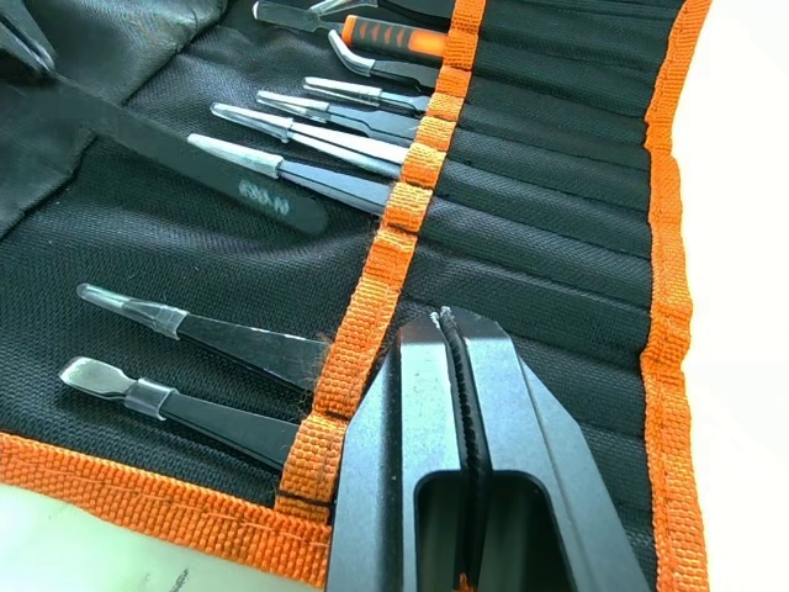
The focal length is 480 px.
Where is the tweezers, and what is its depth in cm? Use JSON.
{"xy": [379, 157], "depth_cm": 13.4}
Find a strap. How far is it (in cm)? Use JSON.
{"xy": [311, 474], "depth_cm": 9.0}
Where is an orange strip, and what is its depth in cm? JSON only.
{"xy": [192, 517], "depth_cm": 8.6}
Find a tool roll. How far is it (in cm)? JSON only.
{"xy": [533, 215], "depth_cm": 12.8}
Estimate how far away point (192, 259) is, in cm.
11.5
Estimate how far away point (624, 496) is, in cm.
9.4
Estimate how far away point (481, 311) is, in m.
0.116
